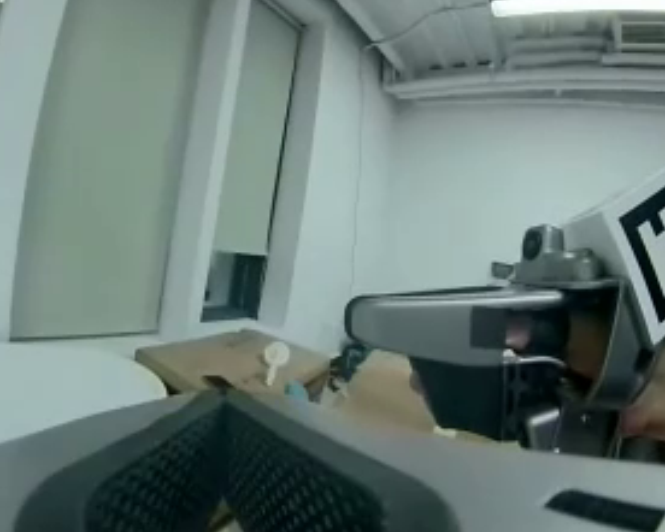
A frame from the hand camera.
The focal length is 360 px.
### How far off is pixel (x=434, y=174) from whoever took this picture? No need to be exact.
Pixel (x=434, y=174) sits about 337 centimetres away.

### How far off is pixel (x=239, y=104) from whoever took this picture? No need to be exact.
Pixel (x=239, y=104) sits about 193 centimetres away.

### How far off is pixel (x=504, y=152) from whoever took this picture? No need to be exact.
Pixel (x=504, y=152) sits about 315 centimetres away.

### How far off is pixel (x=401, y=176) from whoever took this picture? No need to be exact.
Pixel (x=401, y=176) sits about 348 centimetres away.

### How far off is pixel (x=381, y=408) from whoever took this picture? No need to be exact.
Pixel (x=381, y=408) sits about 126 centimetres away.

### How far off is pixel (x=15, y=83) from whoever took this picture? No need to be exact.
Pixel (x=15, y=83) sits about 79 centimetres away.

